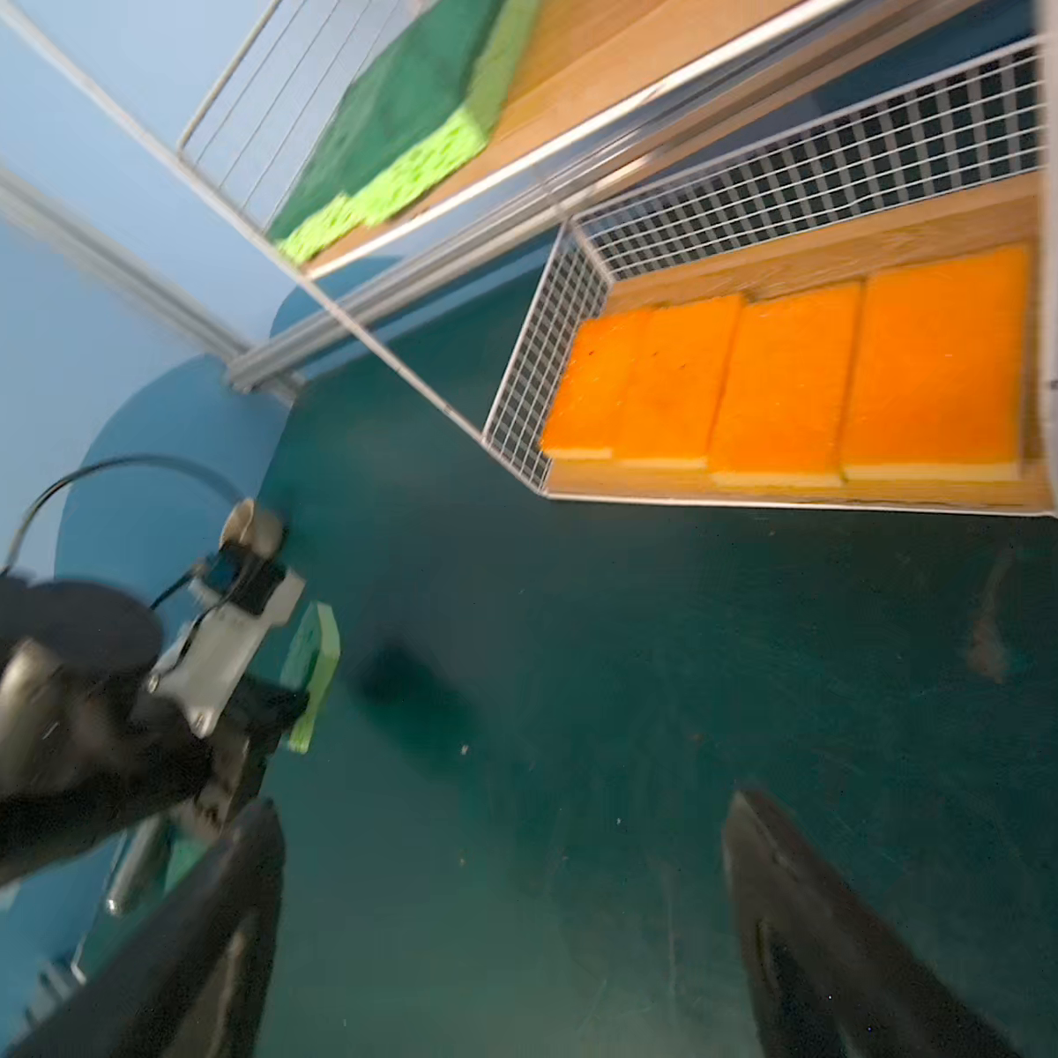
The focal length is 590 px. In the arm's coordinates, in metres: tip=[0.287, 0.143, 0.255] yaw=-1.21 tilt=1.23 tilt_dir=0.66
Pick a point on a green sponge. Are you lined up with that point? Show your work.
Green sponge: pixel (413, 122)
Spot straight below the gripper: (860, 938)
Error right in the picture ~ -0.018 m
Error up in the picture ~ 0.224 m
Picture right, in the arm's axes = (cos(yaw), sin(yaw)) = (cos(-1.21), sin(-1.21)) = (0.353, -0.936)
Picture up, in the arm's axes = (-sin(yaw), cos(yaw)) = (0.936, 0.353)
Move = error right * picture right + error up * picture up = -0.018 * (0.353, -0.936) + 0.224 * (0.936, 0.353) = (0.203, 0.096) m
Target = tip + move = (0.287, 0.143) + (0.203, 0.096) = (0.490, 0.239) m
Distance to move = sqrt(0.203**2 + 0.096**2) = 0.225 m
Lined up (within 0.02 m)? 0.225 >= 0.02, so no
